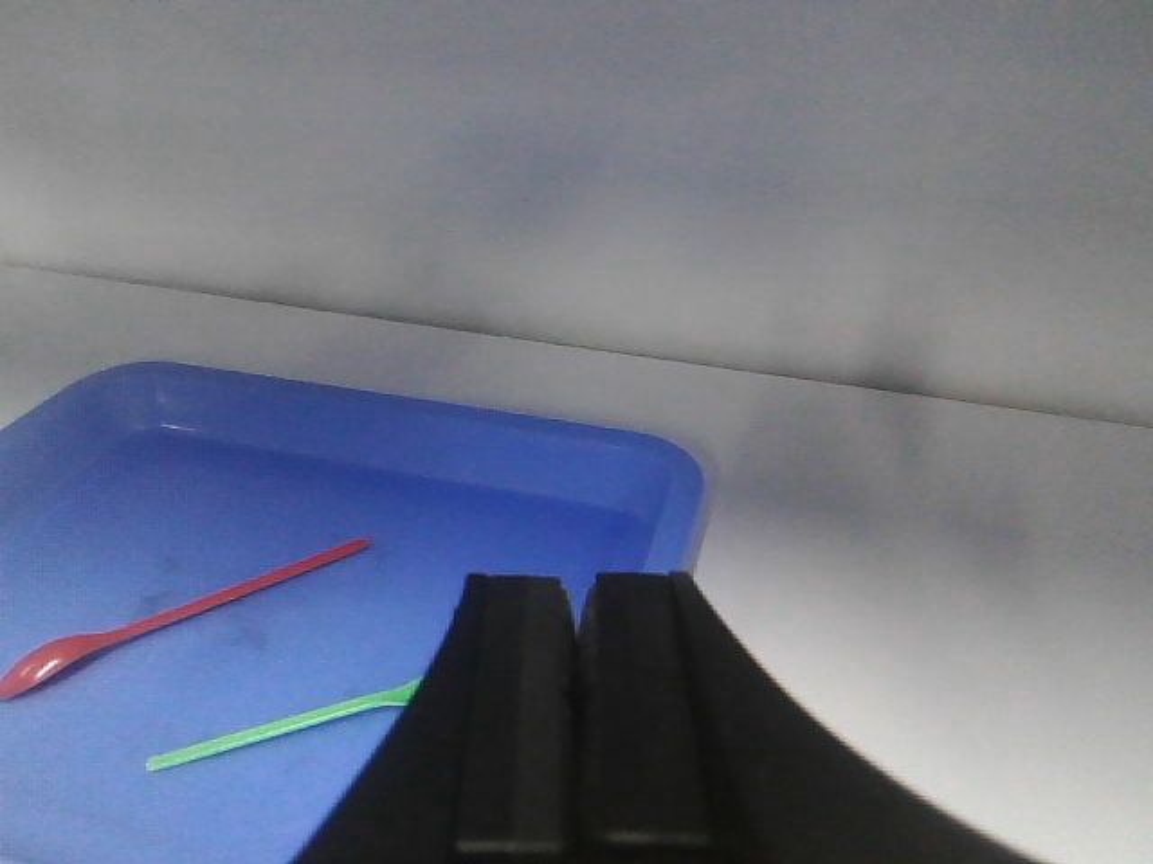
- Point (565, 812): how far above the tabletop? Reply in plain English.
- It's 19.7cm up.
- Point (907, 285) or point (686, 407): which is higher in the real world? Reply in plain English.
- Point (907, 285) is higher.
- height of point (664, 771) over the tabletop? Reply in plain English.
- It's 19.5cm up.
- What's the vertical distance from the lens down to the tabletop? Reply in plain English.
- It's 26.5cm up.
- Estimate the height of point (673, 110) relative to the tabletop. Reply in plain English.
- Its height is 14.5cm.
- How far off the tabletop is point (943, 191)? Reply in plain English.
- Its height is 11.2cm.
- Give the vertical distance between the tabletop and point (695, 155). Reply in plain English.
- It's 12.2cm up.
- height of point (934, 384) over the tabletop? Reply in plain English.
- Its height is 0.0cm.
